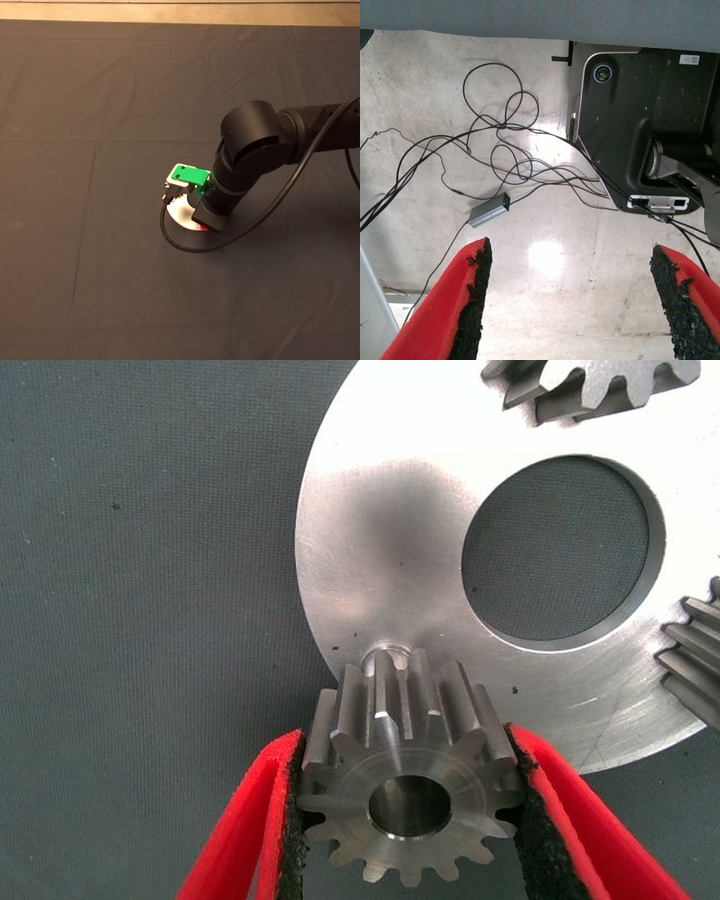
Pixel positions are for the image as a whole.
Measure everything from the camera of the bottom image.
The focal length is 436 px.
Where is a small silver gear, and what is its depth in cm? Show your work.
Pixel: (407, 792)
Edge pixels: (305, 753), (520, 780)
Size in pixels = √((520 − 305)² + (780 − 753)²) = 217 px
Physical size ≈ 4.0 cm
Depth = focal length × physical size ÷ size in pixels = 436 × 4.0 ÷ 217 = 8.0 cm
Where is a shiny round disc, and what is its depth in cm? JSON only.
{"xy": [382, 529], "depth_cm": 10.9}
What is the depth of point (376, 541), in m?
0.110
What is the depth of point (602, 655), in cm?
11.9
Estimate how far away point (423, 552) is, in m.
0.111
